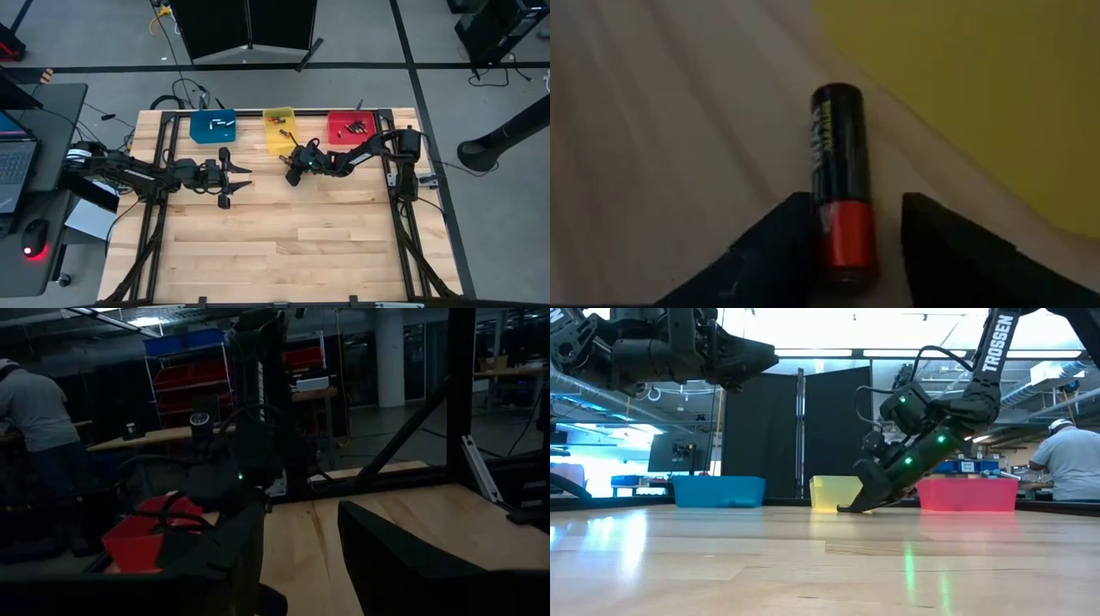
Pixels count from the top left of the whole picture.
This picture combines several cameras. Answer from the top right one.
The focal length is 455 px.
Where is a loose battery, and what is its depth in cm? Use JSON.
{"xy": [838, 176], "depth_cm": 10.1}
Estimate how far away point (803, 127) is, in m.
0.124
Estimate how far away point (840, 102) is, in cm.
11.2
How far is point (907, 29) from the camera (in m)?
0.142
